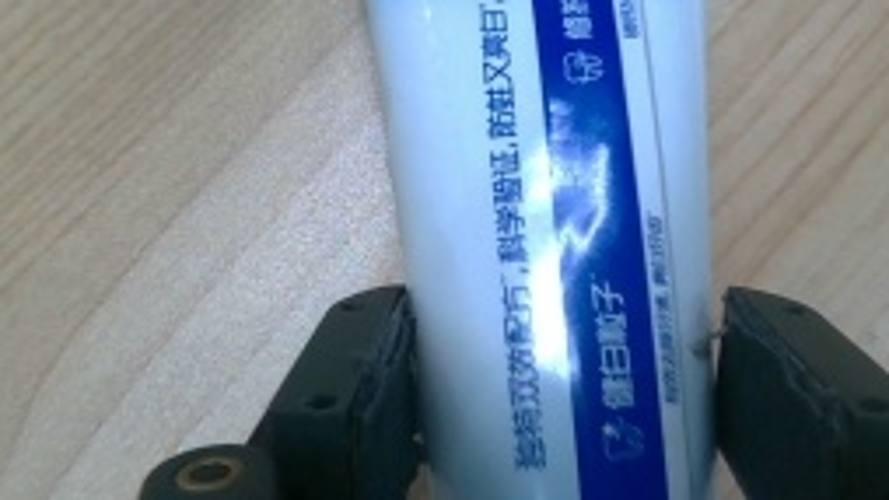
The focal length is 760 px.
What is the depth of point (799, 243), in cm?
12.5
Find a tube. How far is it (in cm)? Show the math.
Location: (537, 33)
Opposite edges: (423, 364), (710, 353)
Size in pixels = sqrt((710 - 423)^2 + (364 - 353)^2) = 287 px
Physical size ≈ 3.6 cm
Distance from the camera = focal length * physical size / size in pixels = 760 * 3.6 / 287 = 9.5 cm
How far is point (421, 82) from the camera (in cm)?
9.5
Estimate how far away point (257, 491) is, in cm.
6.9
